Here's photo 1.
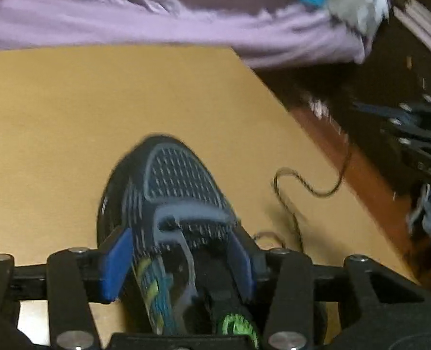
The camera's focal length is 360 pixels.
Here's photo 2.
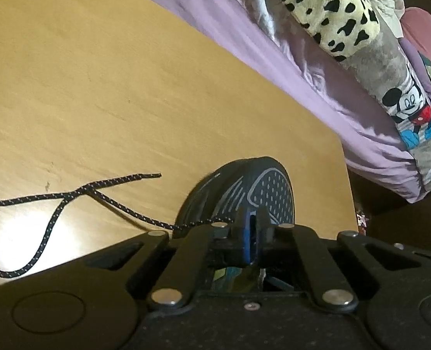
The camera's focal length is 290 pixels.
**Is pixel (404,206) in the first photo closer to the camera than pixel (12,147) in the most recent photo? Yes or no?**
no

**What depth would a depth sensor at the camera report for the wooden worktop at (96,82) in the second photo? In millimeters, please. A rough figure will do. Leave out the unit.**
224

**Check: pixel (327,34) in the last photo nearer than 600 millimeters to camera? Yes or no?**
yes

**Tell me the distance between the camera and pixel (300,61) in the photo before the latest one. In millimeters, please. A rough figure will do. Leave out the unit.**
918

